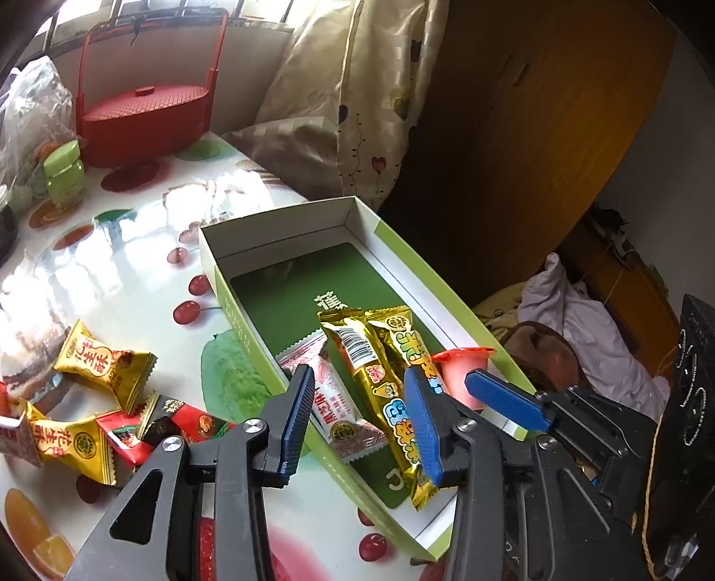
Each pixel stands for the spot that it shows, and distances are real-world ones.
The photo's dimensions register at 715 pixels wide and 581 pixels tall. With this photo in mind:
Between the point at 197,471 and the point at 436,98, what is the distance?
36.01 inches

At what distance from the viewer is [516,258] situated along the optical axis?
789 millimetres

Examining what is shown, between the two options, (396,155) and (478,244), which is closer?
(396,155)

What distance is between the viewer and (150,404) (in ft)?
0.365

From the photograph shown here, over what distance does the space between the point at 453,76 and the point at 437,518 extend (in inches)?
36.38

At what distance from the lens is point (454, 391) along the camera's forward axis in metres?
0.164

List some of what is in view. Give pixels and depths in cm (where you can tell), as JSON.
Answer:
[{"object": "green-sided open box", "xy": [286, 233], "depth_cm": 22.8}, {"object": "curtain", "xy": [359, 88], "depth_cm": 47.8}, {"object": "green jar", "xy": [64, 179]}, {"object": "red lidded basket", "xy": [141, 115]}, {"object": "glossy fruit-print cover", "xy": [132, 251], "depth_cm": 17.4}, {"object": "white-and-red packet", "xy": [336, 405], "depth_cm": 14.0}]

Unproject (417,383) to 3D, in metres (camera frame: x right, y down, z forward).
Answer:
(0.023, 0.036, 0.102)

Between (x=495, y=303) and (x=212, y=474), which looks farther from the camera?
(x=495, y=303)

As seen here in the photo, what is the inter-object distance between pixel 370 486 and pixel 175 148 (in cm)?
43.5

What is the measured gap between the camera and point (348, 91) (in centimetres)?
47.4

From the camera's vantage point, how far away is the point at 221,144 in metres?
0.335

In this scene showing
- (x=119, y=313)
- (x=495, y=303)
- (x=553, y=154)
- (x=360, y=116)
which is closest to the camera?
(x=119, y=313)

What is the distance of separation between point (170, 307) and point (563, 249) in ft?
3.661

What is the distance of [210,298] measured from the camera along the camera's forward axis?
17.7 cm

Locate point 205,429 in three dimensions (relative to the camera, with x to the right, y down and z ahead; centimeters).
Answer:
(-7.6, 6.9, 11.2)

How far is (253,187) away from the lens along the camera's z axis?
277 mm

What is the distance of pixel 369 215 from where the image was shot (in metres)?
0.248
